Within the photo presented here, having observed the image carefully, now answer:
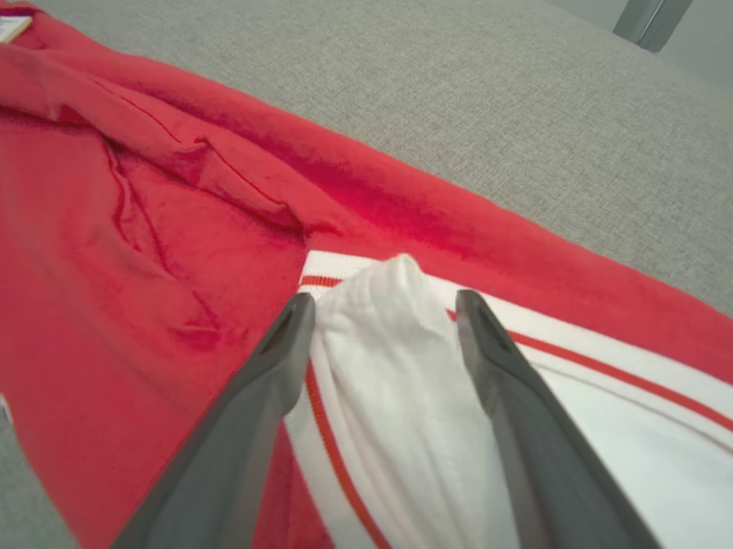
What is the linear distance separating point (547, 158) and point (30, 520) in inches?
9.32

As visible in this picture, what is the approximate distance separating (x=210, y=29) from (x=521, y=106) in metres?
0.184

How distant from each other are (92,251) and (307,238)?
0.258ft

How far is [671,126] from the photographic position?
197mm

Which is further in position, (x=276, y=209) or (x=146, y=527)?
(x=276, y=209)

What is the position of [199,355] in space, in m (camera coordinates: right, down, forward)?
(-0.053, 0.026, 0.120)

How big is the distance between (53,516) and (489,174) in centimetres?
19.9

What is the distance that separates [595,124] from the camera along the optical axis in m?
0.189

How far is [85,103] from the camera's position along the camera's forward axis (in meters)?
0.151

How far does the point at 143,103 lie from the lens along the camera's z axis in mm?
150

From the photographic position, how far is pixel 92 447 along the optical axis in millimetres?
113

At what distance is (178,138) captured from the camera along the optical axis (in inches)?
5.68

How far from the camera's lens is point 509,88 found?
0.201 meters

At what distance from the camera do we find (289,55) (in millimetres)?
207

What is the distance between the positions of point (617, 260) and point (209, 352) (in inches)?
6.07

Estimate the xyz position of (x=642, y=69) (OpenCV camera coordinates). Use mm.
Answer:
(176, -131, 231)

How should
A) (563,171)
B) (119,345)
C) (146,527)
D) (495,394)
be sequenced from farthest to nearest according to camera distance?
(563,171), (119,345), (495,394), (146,527)

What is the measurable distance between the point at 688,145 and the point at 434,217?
15.8cm

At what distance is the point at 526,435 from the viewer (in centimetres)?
6.7

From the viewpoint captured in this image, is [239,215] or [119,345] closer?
[119,345]

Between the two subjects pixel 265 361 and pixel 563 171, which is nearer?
pixel 265 361

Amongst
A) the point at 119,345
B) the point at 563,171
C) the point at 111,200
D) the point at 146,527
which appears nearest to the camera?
the point at 146,527

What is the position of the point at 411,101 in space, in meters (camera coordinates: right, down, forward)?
(0.023, -0.087, 0.190)
